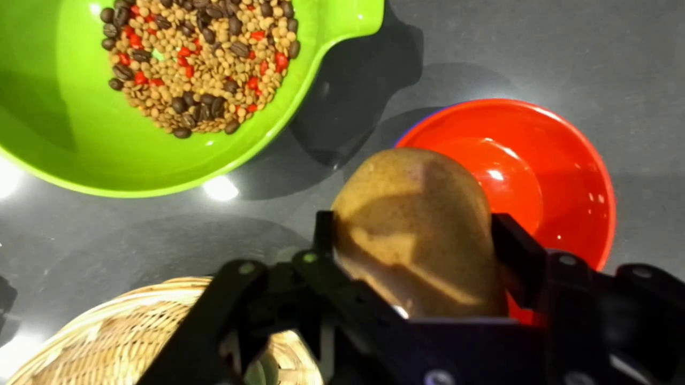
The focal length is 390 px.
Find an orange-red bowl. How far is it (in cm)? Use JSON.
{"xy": [566, 171], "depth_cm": 23.9}
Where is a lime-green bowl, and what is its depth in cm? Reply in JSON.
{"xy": [106, 138], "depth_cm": 23.2}
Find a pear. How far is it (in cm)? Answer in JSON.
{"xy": [411, 213], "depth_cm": 14.4}
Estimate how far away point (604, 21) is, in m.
0.265
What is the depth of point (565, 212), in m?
0.248
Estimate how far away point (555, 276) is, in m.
0.110
